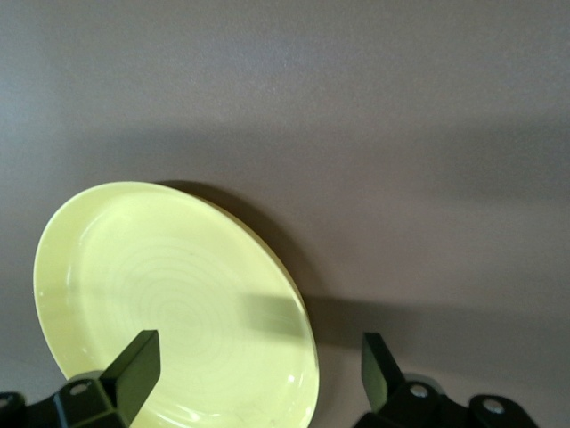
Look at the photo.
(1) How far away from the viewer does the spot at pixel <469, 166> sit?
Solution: 136 mm.
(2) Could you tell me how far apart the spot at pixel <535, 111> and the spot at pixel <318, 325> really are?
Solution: 132 mm.
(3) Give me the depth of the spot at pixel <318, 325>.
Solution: 178 mm.
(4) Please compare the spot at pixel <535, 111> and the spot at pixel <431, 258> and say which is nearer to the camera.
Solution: The spot at pixel <535, 111>.
